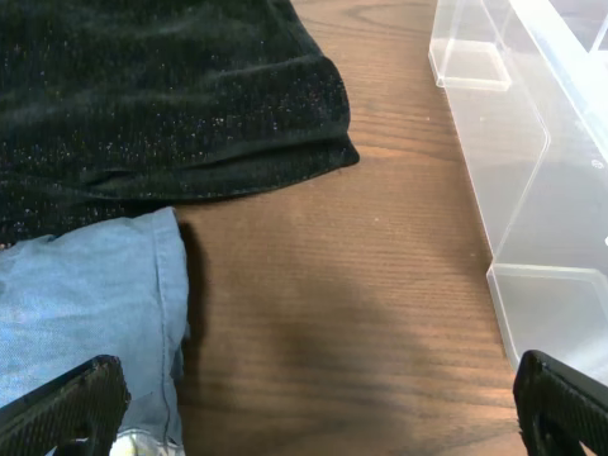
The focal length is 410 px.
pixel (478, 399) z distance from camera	20.6cm
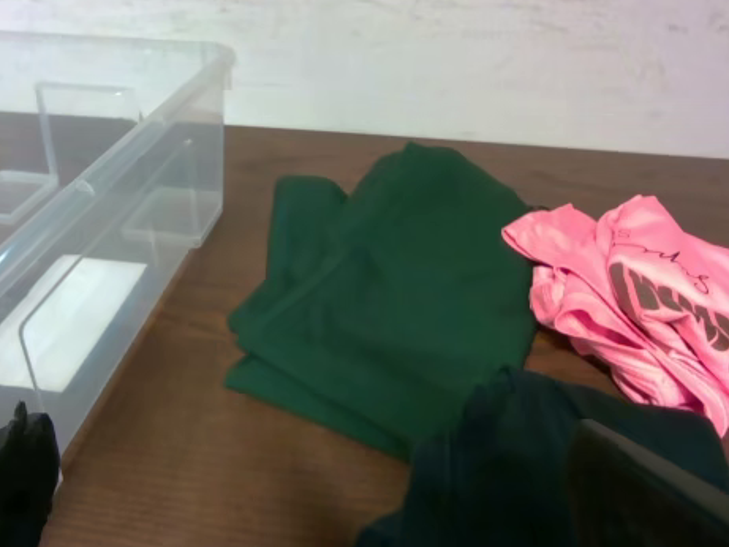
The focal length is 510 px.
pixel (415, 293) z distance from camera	34.2cm
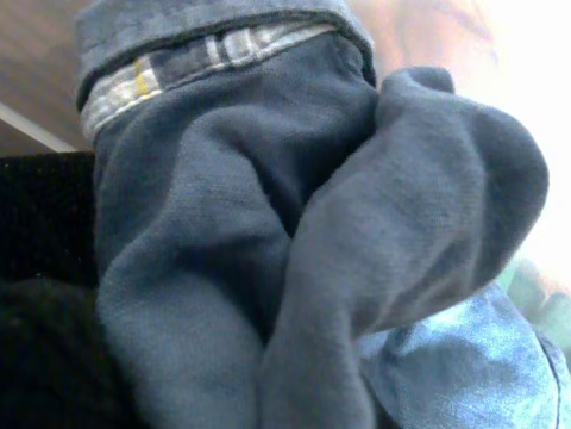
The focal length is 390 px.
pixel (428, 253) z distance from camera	7.9cm
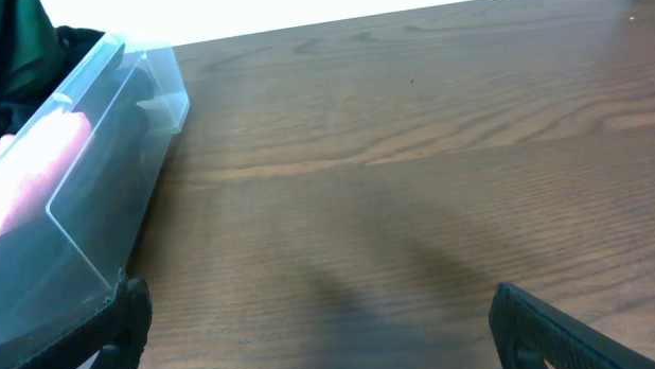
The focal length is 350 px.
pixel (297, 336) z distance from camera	22.3cm
